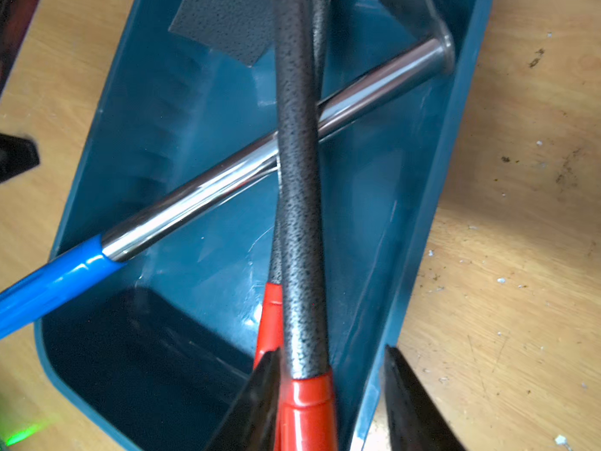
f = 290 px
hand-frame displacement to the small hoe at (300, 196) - Left by 0.5 inches, up by 1.1 inches, forward by 2.4 inches
